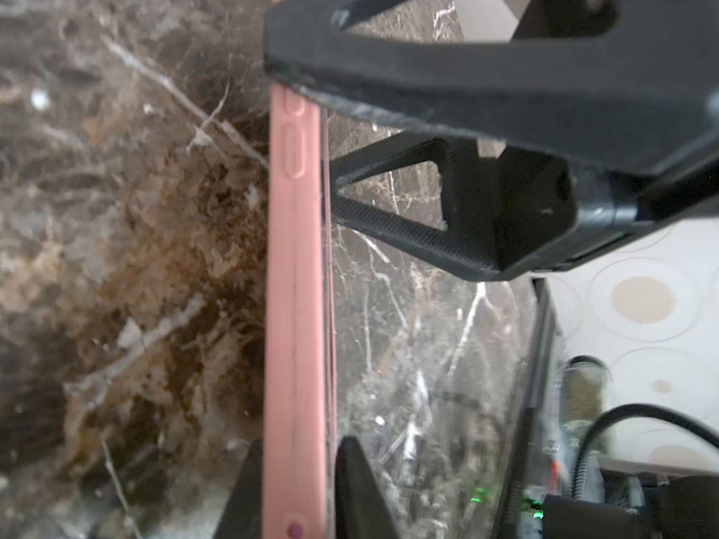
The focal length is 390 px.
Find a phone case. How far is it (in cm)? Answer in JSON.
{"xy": [298, 442], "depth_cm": 6.5}
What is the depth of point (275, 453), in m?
0.065
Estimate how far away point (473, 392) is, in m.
0.268
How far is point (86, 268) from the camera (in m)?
0.096
